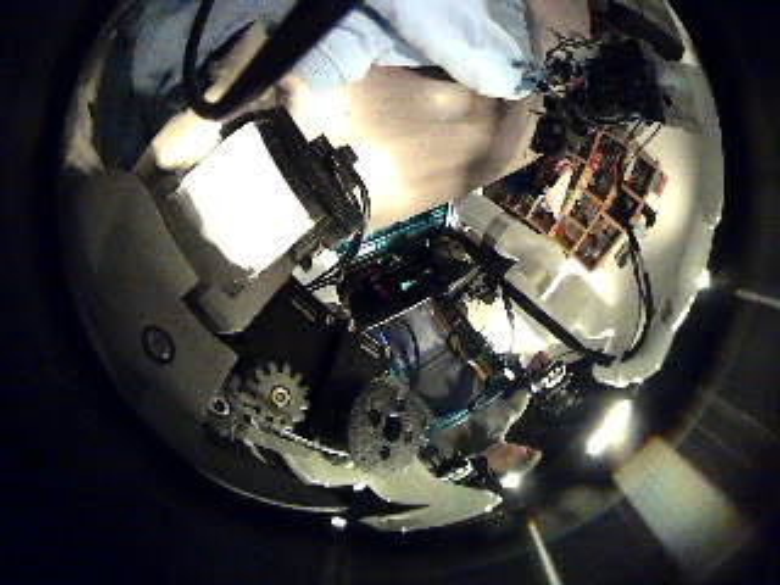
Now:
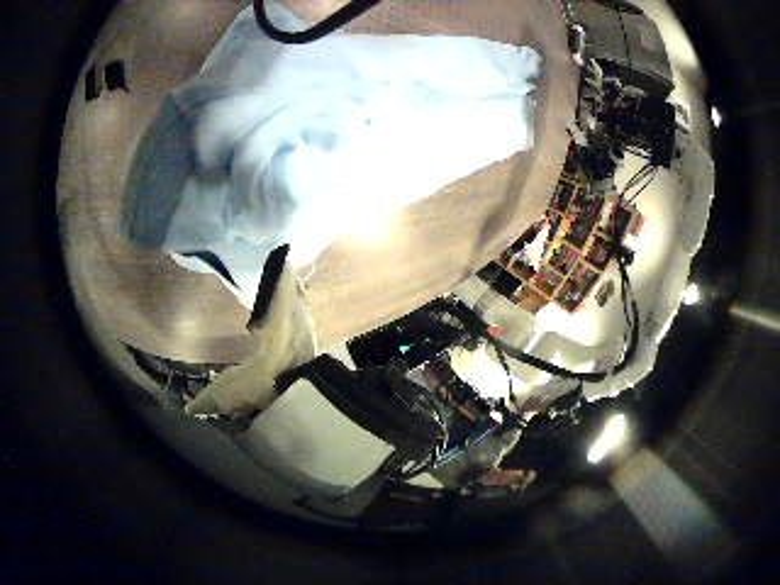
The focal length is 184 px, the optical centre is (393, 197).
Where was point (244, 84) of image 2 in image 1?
out of view
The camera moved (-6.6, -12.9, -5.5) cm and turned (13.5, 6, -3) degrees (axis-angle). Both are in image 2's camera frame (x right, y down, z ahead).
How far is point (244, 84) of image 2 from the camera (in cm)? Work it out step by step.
In image 1: out of view, so can't triangulate
Estimated depth ≈ 9.0 cm
